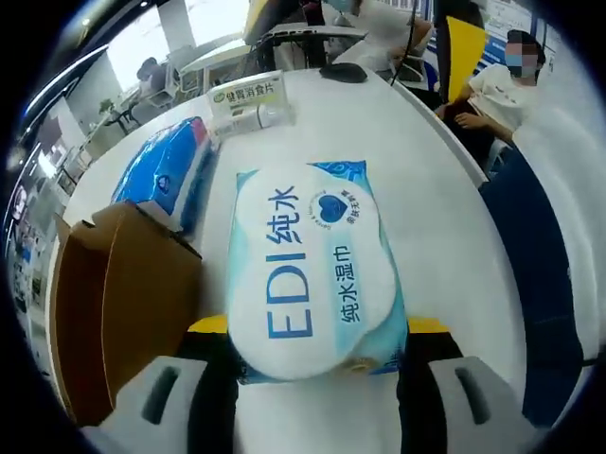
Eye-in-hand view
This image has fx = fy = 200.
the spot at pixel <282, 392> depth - 0.105 metres
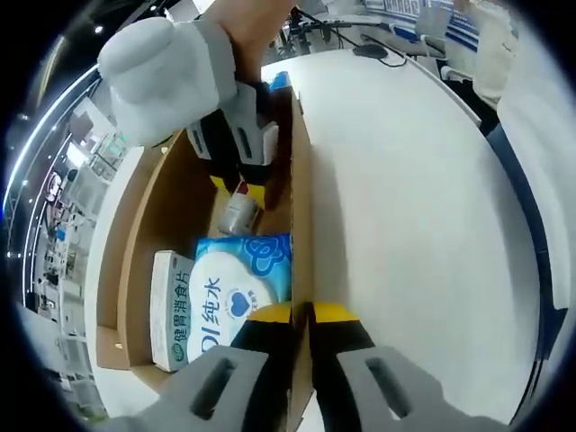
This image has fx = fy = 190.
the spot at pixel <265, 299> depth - 0.110 metres
